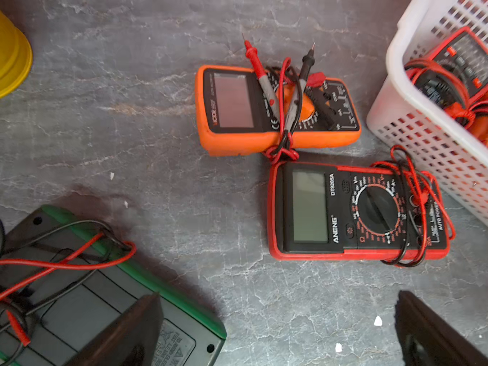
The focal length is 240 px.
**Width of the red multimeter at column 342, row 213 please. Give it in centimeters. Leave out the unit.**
8.5

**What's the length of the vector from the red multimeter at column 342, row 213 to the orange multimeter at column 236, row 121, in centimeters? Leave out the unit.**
12.8

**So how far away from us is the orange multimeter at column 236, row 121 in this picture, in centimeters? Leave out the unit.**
21.7

